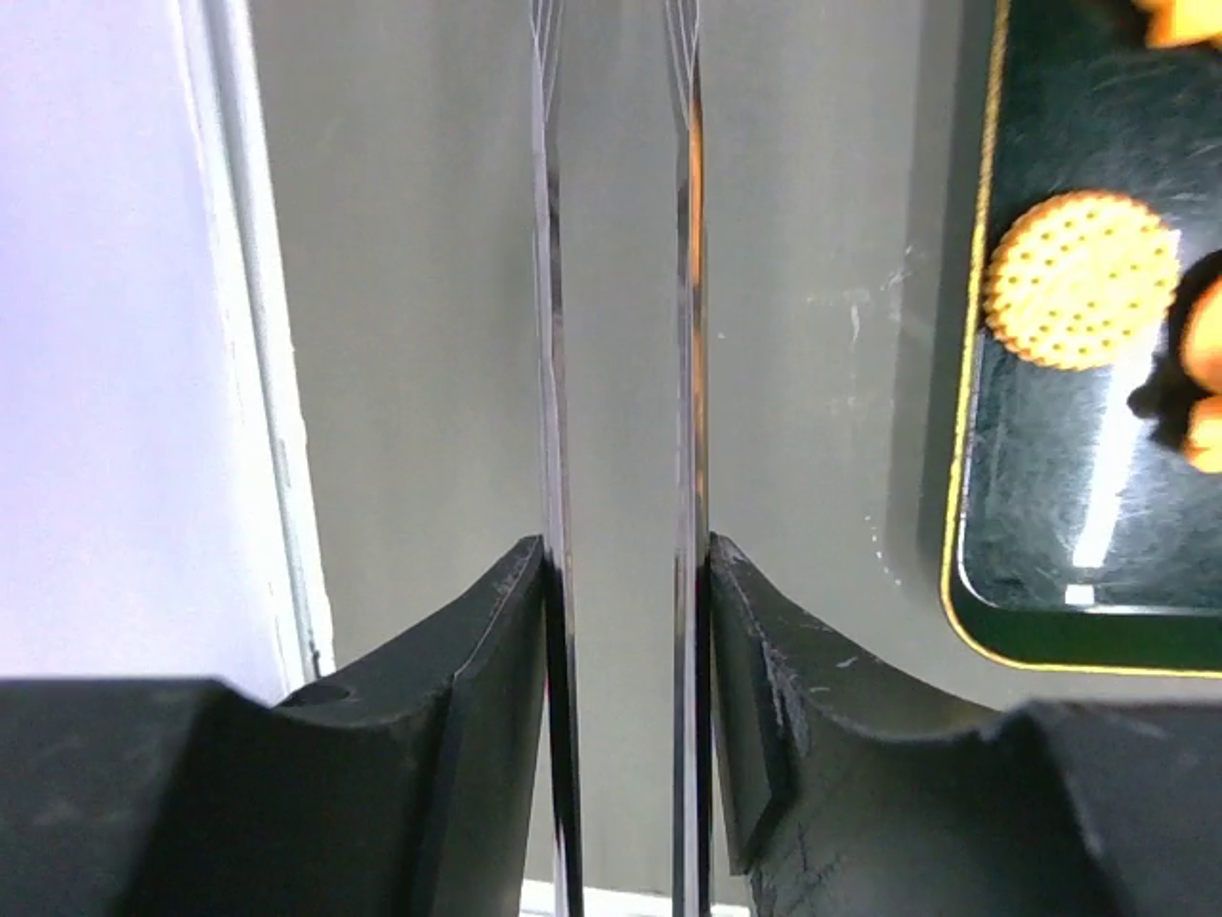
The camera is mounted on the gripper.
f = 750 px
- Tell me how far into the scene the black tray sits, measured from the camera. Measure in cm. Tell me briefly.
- Close to 23.6 cm.
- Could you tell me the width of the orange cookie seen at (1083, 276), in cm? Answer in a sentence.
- That'd be about 4.9 cm.
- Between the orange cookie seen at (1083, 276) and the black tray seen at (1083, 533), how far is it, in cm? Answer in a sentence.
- It comes to 8.4 cm.
